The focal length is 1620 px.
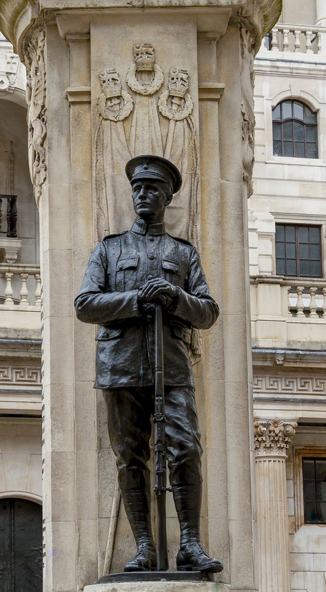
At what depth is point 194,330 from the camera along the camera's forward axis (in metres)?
11.1

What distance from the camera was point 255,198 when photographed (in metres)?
37.8

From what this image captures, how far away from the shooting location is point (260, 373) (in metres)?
34.1

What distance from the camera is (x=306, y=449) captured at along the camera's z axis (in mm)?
36070

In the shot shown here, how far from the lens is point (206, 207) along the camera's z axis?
38.4 ft

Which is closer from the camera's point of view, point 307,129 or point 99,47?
point 99,47

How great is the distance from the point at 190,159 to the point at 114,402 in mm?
1997

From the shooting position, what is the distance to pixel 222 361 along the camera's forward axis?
37.6ft

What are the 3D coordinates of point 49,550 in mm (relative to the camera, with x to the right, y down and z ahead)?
(-784, 1767, 11220)

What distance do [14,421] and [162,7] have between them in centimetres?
2283

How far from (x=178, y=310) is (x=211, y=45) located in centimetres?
249

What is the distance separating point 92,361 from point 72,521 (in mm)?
1126

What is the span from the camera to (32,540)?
3371cm

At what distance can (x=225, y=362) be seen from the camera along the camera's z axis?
11.5m

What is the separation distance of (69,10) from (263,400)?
2284 centimetres

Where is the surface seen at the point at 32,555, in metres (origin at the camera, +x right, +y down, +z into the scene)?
(-2.70, 5.38, 33.46)

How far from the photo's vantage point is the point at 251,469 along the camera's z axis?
37.7 feet

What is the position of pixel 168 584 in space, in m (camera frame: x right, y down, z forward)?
(0.03, 1.79, 10.05)

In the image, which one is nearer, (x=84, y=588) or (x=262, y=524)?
(x=84, y=588)

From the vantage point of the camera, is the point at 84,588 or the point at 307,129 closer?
the point at 84,588

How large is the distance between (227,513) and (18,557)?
22771 mm
